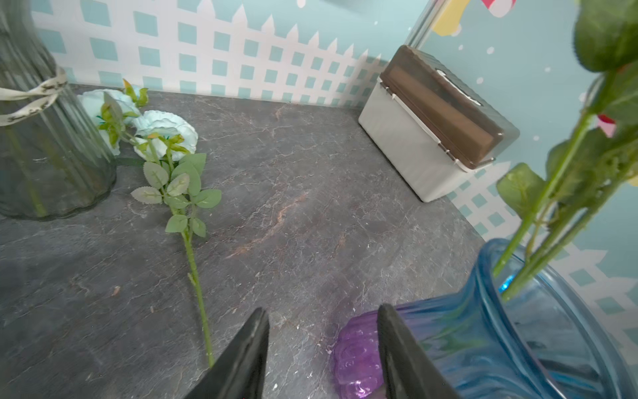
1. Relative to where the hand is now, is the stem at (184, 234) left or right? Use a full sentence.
In this image, the stem at (184, 234) sits on the gripper's left.
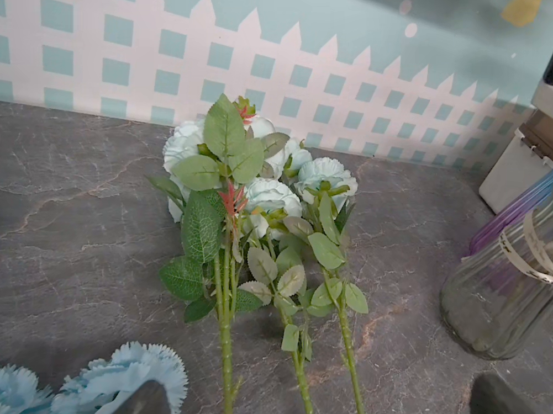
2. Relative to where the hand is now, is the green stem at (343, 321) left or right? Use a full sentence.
In this image, the green stem at (343, 321) sits on the gripper's right.
